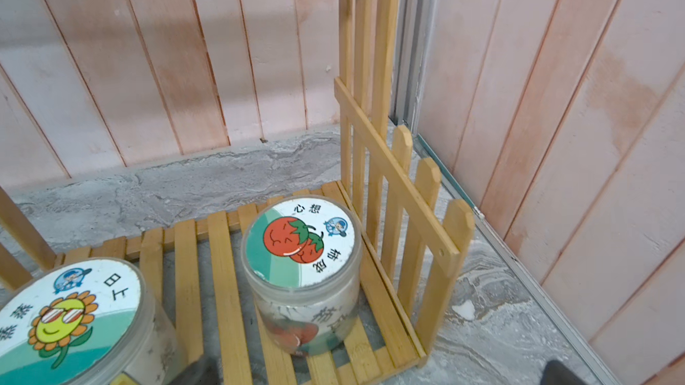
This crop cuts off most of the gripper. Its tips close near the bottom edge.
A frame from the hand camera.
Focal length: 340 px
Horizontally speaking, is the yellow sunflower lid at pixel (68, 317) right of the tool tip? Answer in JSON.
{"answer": false}
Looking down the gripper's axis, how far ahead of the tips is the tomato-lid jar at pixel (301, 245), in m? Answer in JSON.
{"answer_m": 0.136}
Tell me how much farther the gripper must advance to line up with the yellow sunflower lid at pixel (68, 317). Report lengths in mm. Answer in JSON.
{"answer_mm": 78}
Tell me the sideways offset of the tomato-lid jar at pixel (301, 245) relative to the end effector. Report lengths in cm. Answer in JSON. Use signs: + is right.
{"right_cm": -5.6}
